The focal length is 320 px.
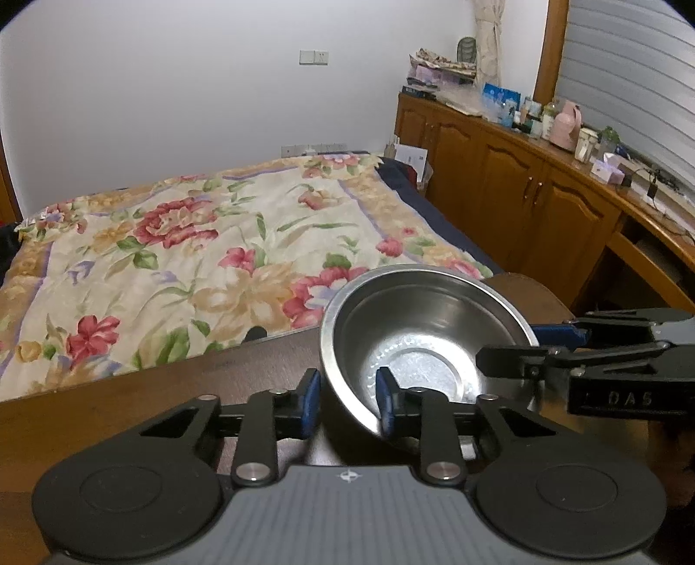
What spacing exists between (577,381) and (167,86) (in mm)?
1955

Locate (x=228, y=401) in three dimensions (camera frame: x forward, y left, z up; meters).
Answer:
(0.178, 0.073, -0.060)

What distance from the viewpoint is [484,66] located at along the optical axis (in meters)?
1.39

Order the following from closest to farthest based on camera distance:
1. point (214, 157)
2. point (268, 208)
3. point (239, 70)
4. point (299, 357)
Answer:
point (299, 357), point (268, 208), point (239, 70), point (214, 157)

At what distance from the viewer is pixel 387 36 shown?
1480 mm

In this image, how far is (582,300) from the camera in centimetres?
107.4

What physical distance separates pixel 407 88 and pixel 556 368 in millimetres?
2109

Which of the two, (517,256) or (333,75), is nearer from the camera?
(517,256)

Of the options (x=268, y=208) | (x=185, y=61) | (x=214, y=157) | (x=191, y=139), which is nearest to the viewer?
(x=268, y=208)

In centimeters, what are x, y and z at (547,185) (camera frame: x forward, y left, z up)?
(106.0, -79.1, 46.7)

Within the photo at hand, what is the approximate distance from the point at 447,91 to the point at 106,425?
1.99 meters

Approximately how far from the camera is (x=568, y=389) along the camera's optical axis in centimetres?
11.7

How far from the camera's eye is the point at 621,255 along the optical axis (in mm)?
834

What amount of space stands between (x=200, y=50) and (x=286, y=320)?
5.321 ft

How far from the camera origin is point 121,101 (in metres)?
1.15

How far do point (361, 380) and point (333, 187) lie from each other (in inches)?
37.52

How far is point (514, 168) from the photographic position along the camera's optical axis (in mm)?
1190

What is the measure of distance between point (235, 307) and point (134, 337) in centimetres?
21.8

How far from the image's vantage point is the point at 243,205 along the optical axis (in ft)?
2.99

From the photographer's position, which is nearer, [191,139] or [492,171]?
[492,171]

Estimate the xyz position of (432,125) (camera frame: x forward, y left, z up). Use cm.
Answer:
(160.6, -46.8, 100.6)

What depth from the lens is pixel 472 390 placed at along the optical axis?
191 millimetres

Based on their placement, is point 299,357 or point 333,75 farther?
point 333,75
